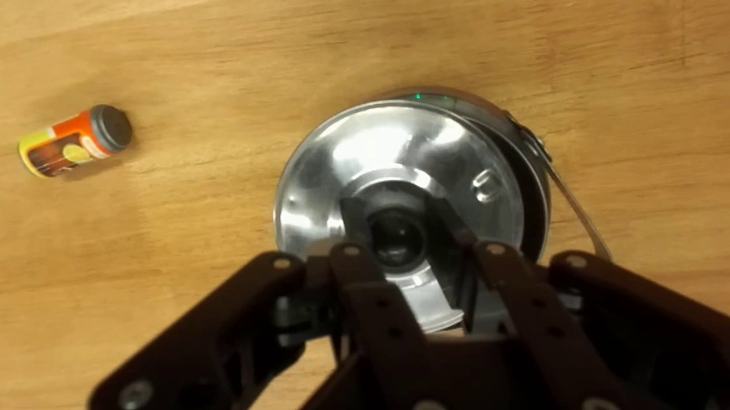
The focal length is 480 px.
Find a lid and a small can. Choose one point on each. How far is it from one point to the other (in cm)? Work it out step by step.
Lid: at (402, 141), depth ≈ 18.1 cm
Small can: at (88, 138), depth ≈ 26.0 cm
Difference in the image plane ≈ 15.7 cm
Depth difference = 26.0 − 18.1 = 7.9 cm
Total distance = √(difference in the image plane² + depth difference²) = √(15.7² + 7.9²) = 17.6 cm
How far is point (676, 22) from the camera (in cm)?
23.7
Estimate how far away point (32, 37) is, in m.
0.28
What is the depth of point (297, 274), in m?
0.12
